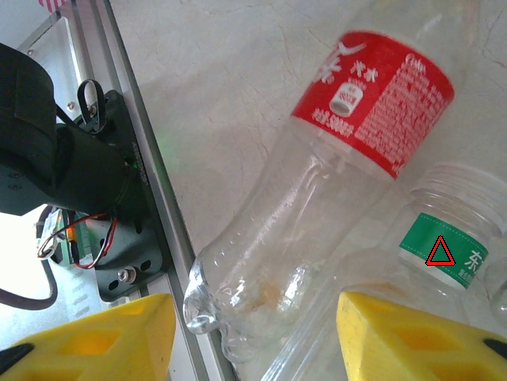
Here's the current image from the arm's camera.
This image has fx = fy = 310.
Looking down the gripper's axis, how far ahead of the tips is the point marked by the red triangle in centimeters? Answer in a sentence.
For the fingertips to be even with the point marked by the red triangle, the arm must advance 3.8 cm.

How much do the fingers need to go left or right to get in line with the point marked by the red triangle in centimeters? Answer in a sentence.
Compared with the fingertips, the point marked by the red triangle sits off to the side by 7.8 cm to the right.

